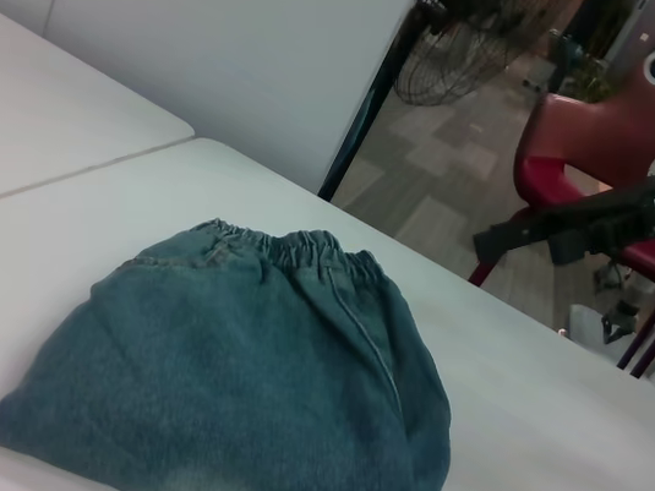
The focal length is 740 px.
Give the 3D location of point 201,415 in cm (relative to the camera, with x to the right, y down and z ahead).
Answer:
(-6.4, 8.6, 37.4)

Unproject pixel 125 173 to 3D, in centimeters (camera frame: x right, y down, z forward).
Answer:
(-18.0, -6.4, 65.9)

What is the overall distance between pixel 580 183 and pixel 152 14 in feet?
3.33

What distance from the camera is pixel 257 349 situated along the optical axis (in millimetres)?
429

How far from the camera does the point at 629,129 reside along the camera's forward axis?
152.0 cm

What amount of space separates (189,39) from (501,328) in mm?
469

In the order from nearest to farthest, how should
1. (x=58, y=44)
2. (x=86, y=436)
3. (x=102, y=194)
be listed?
(x=86, y=436), (x=102, y=194), (x=58, y=44)

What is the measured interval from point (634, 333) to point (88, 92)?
1.52m

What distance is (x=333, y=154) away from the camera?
844 mm

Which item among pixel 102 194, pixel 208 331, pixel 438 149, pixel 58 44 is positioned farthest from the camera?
pixel 438 149

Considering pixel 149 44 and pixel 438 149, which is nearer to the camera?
pixel 149 44

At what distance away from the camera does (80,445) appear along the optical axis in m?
0.35

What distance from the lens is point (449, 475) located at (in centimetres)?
48.6

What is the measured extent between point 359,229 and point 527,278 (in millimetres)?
2307

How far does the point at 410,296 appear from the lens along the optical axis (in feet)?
2.29

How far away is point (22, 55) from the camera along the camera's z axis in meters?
0.80

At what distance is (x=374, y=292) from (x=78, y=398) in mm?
226

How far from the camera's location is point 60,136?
0.66 meters

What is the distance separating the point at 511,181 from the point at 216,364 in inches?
147.67

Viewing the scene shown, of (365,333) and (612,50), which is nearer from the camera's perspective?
(365,333)

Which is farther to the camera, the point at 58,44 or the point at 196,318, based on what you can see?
the point at 58,44

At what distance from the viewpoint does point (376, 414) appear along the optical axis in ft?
1.38

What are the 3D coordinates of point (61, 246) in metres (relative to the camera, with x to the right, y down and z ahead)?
(-0.185, 0.001, 0.515)
